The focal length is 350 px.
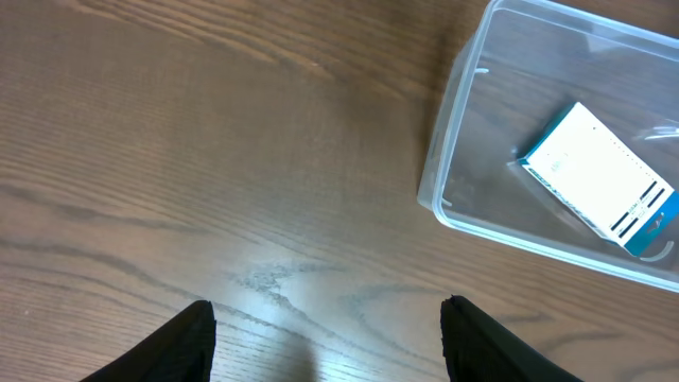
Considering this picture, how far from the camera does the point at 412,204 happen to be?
353 mm

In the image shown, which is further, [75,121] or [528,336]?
[528,336]

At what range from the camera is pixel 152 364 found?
6.3 centimetres

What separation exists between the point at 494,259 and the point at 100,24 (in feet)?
1.519

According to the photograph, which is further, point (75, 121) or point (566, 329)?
point (566, 329)

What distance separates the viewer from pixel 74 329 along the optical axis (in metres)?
0.339

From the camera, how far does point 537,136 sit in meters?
0.357

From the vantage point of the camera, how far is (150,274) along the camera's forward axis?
342 mm

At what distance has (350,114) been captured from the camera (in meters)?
0.349

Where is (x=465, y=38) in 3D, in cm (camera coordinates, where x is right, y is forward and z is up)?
(12.7, 35.3, 15.8)

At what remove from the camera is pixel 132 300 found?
1.121 ft

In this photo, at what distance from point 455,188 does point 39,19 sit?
0.444m

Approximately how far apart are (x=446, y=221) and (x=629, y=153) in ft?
0.745

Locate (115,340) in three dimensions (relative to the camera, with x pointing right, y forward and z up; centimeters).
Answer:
(-22.7, 34.1, -14.8)

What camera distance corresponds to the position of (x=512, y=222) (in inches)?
14.08

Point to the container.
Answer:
(446,191)

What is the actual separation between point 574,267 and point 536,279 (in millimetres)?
44
